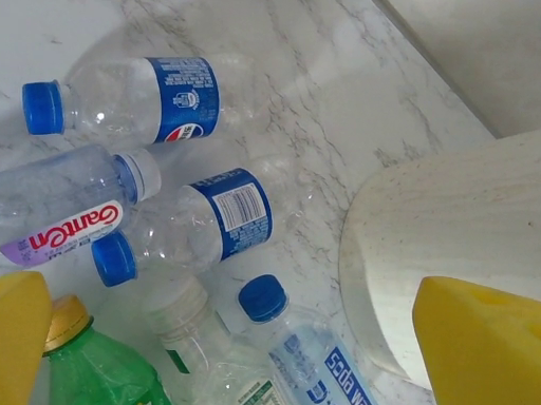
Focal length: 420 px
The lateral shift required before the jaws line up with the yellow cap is 8.5 centimeters to the left.
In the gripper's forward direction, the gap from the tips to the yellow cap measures 8.0 centimeters.
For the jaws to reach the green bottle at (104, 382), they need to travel 6.7 centimeters to the left, 13.1 centimeters down and 6.2 centimeters forward.
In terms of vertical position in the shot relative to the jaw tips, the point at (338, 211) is further up.
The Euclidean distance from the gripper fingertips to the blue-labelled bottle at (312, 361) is 22.7 centimeters.
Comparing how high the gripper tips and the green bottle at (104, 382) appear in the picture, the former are higher.
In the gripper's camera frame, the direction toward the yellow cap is down.
